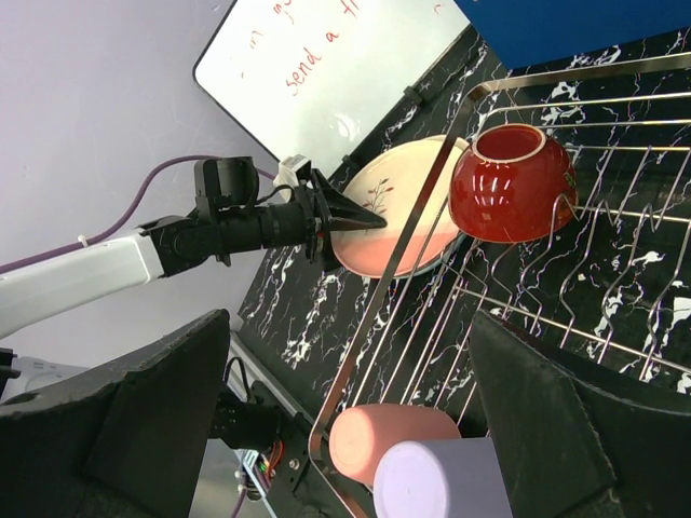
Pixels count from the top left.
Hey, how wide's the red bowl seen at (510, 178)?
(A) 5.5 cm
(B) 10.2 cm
B
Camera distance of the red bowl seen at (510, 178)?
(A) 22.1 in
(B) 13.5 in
B
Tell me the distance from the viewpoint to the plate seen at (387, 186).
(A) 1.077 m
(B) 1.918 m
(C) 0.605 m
C
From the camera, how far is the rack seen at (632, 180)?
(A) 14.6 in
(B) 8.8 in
A
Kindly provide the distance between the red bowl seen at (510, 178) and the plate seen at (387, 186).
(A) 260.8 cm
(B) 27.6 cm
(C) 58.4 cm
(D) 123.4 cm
B
